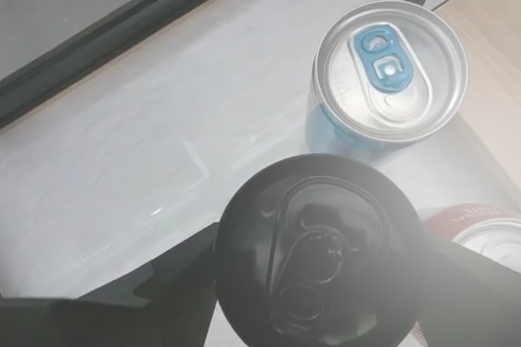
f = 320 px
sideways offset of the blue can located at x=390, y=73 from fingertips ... 3 centimeters to the right.
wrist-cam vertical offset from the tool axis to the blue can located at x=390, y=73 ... 5 centimeters up.
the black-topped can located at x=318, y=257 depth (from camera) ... 8 centimeters.
